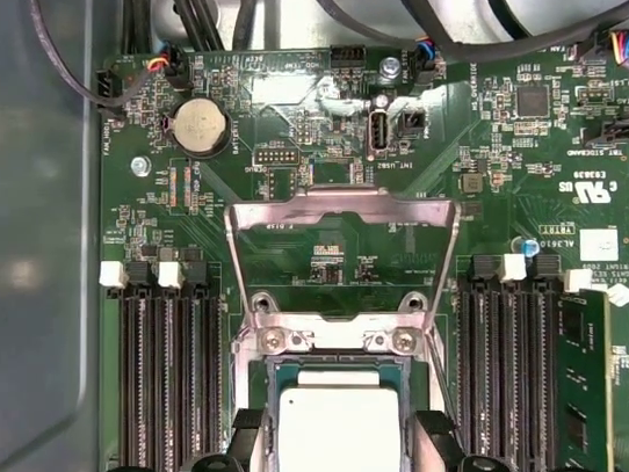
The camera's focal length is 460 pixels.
Q1. Depth estimate for the cpu cover at pixel (340, 211), please.
A1. 170 mm

Q2. Find the distance between the point at (486, 427) and the camera.
A2. 165 mm

Q3. If you measured from the camera, would the module at pixel (584, 387) or the green motherboard at pixel (513, 179) be closer?
A3. the module

Q4. Determine whether the point at (251, 434) or the point at (80, 203) is closer to the camera.
A4. the point at (251, 434)

Q5. Would the point at (168, 431) be farther from the viewpoint than the point at (429, 448)? Answer yes or no.
A5. yes

Q6. how far away is the point at (413, 124) from the camera in this shot
A6. 162 mm

Q7. What distance separates the point at (515, 334) from the camera?
A7. 163 mm

